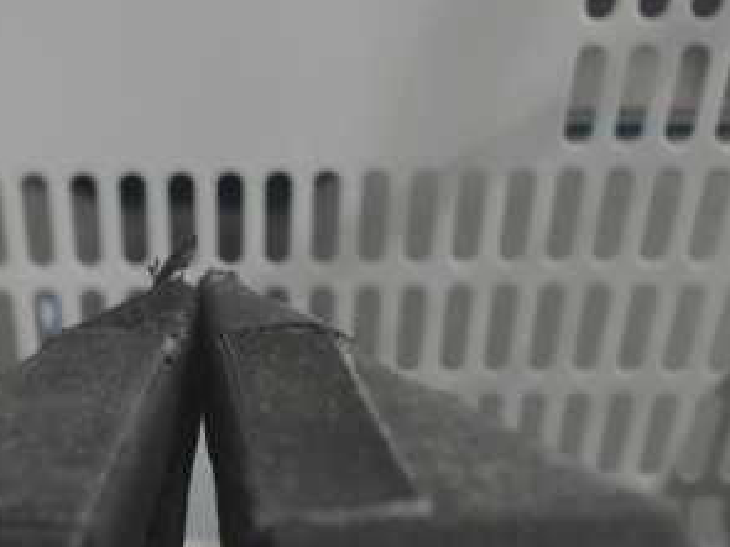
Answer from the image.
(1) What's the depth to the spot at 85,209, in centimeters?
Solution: ~50.1 cm
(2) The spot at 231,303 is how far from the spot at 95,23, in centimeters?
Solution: ~32.1 cm
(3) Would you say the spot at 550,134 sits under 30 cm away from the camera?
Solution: no
